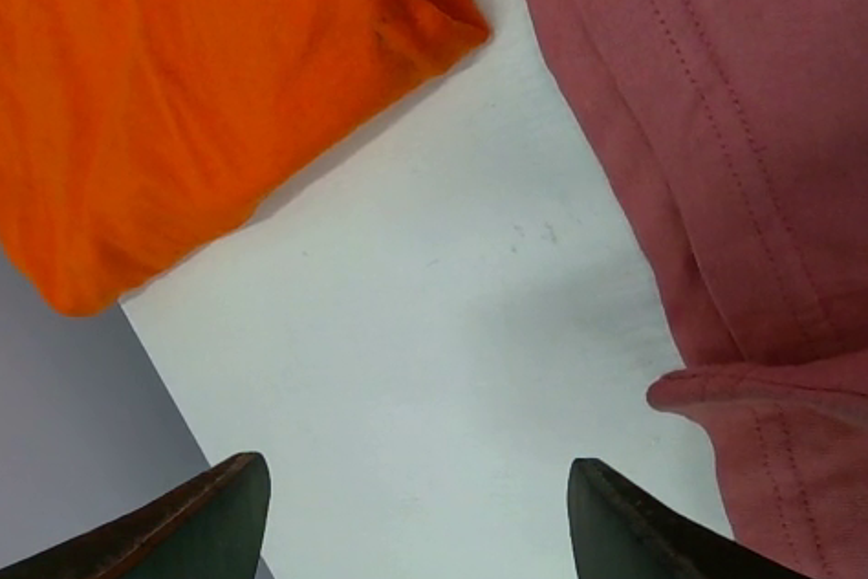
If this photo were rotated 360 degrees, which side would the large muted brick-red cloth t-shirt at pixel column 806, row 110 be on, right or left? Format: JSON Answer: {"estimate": "right"}
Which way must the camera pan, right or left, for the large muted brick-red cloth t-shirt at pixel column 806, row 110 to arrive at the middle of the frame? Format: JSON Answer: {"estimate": "right"}
